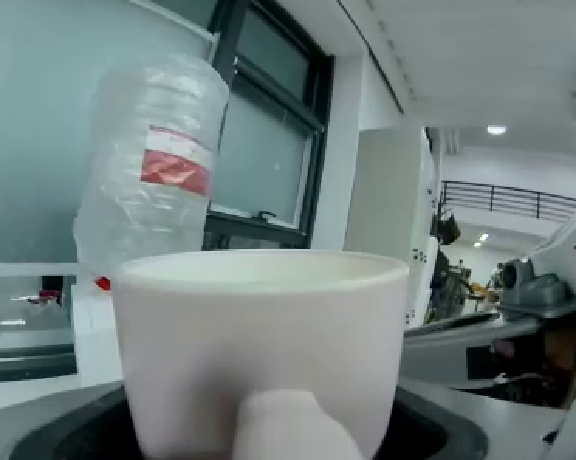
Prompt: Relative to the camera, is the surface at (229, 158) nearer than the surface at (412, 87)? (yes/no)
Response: yes

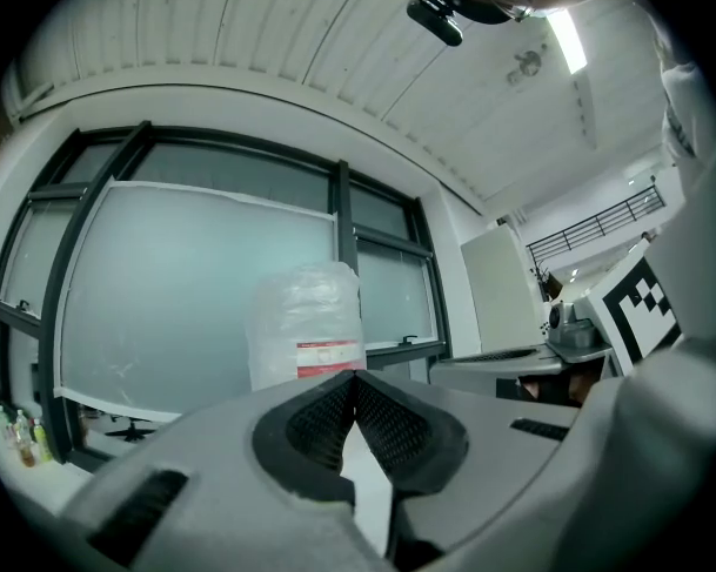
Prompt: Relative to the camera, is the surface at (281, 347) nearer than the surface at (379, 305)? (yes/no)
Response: yes

